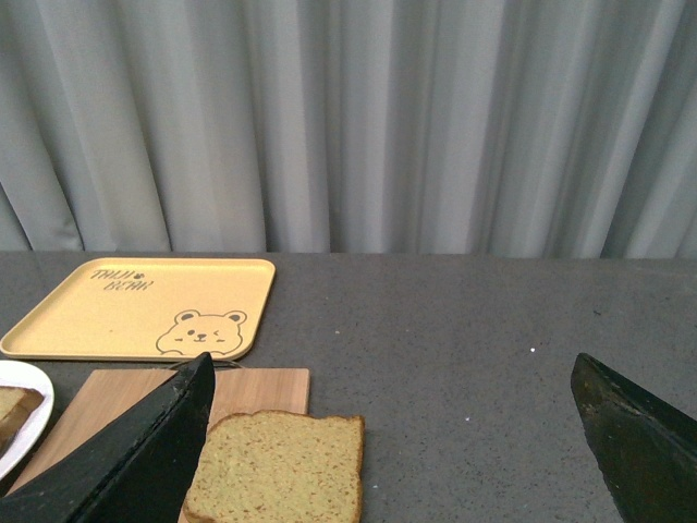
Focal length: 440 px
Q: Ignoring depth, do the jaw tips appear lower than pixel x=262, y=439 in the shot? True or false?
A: False.
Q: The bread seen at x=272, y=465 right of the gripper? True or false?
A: false
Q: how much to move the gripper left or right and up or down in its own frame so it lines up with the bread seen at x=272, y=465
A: Move 7.2 cm to the left and 25.6 cm down.
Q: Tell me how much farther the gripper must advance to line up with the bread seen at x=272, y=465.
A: 15.4 cm or so.
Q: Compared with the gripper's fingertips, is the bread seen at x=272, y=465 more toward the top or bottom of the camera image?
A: The bread seen at x=272, y=465 is closer to the bottom edge than the gripper's fingertips.
